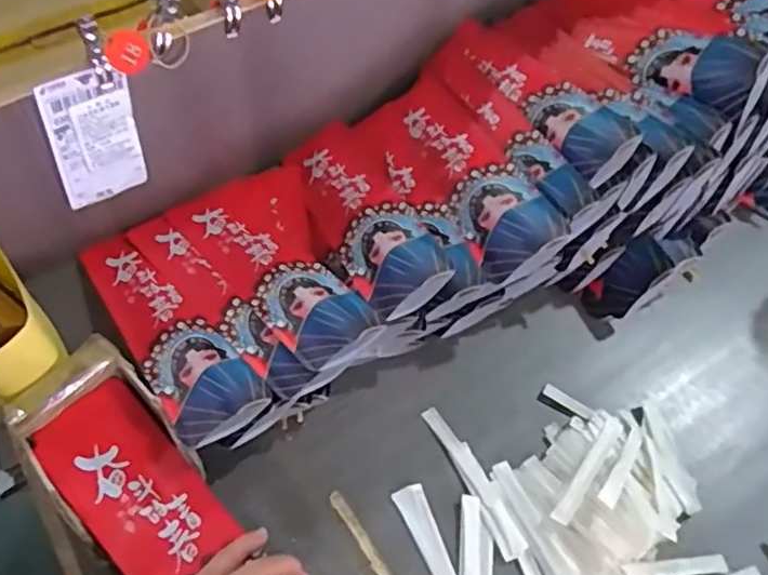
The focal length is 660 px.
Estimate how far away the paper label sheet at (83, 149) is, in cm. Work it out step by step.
Edge pixels: (74, 73), (115, 196)
True size ≈ 11.4 cm
Size in pixels = sqrt((115 - 74)^2 + (196 - 73)^2) = 130 px
Distance = focal length * true size / size in pixels = 660 * 11.4 / 130 = 57.9 cm
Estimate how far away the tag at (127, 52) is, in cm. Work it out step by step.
Edge pixels: (103, 52), (151, 52)
True size ≈ 3.9 cm
Size in pixels = 151 - 103 = 48 px
Distance = focal length * true size / size in pixels = 660 * 3.9 / 48 = 53.6 cm
